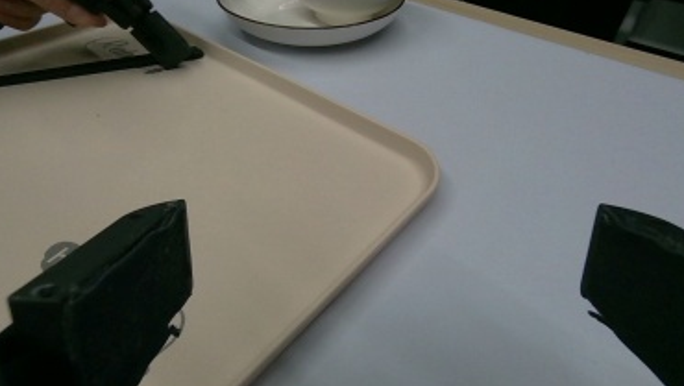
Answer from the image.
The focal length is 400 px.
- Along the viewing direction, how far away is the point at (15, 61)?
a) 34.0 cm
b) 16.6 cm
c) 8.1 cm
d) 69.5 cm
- a)
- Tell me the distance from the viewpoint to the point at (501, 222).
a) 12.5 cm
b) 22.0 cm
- b)
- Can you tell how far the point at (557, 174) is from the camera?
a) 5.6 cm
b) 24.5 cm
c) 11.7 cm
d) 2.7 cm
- b)
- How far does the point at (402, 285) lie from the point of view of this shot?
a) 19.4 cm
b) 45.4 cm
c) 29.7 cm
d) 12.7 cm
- a)
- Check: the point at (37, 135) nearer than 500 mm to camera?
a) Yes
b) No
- a)
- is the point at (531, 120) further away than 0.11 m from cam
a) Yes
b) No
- a)
